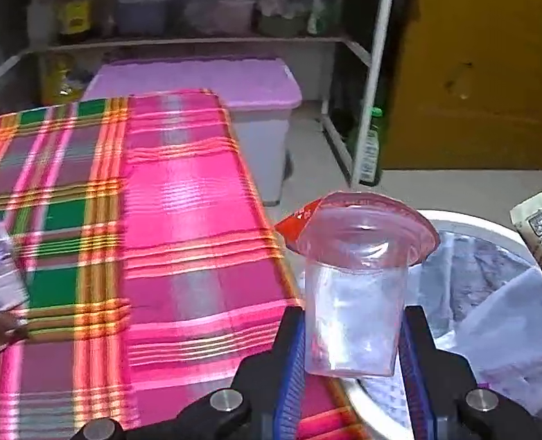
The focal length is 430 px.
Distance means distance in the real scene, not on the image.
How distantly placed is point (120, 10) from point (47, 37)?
0.25 m

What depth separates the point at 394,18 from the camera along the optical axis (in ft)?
3.60

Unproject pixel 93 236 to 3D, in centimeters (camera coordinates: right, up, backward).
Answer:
(-12.8, -1.2, -28.7)

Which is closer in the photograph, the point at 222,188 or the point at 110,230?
the point at 110,230

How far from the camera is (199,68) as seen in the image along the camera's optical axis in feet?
3.61

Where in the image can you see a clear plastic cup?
(358,288)

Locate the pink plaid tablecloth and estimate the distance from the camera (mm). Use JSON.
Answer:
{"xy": [167, 222], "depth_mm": 302}

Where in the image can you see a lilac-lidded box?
(202, 82)

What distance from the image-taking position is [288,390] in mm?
87

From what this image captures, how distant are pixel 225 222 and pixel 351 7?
3.720 ft

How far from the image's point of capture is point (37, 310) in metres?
0.23

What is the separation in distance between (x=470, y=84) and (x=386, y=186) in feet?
1.37

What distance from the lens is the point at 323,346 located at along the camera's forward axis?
0.10m

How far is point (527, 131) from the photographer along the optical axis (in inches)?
50.62

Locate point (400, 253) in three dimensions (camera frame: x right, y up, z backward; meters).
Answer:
(0.033, -0.009, -0.105)

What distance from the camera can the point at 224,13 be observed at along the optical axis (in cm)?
111.5

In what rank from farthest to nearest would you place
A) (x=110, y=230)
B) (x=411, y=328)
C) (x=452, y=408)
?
(x=110, y=230) > (x=411, y=328) > (x=452, y=408)

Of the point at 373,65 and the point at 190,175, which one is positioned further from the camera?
the point at 373,65

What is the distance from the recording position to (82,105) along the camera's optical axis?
0.45 meters

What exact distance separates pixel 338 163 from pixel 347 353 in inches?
50.67
